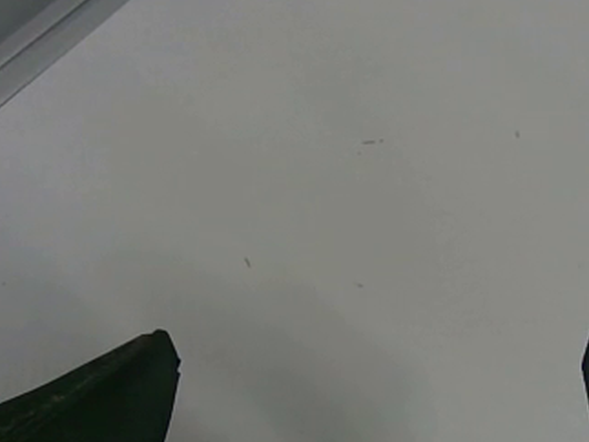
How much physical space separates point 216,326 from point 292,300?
0.098ft

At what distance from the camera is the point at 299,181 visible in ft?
0.97

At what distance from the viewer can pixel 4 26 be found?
416 mm

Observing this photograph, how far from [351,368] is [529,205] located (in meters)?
0.10

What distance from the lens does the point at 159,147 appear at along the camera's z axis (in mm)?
304

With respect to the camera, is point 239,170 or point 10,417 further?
point 239,170

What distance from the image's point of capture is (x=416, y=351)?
26.5 cm

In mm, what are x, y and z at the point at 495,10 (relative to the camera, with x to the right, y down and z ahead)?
(94, -99, 330)

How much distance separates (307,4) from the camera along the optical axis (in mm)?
332

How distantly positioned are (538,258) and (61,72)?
0.698ft

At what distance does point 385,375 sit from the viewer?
0.26 metres

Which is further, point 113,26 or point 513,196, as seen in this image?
point 113,26

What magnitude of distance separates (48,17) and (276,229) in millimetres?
160

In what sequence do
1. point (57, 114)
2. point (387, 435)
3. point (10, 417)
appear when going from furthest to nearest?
1. point (57, 114)
2. point (387, 435)
3. point (10, 417)

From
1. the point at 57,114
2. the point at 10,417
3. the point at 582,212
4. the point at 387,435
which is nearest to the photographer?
the point at 10,417

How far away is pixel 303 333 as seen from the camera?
10.63 inches

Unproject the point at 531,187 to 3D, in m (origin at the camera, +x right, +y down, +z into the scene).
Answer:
(0.100, -0.014, 0.292)

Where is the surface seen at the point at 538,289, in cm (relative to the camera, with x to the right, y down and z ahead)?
(9.7, 2.7, 27.4)

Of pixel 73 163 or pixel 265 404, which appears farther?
pixel 73 163

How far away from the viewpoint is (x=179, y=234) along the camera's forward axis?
0.29 m

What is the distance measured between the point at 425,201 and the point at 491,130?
0.05 m

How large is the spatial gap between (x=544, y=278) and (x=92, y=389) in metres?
0.21

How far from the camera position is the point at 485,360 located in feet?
0.86
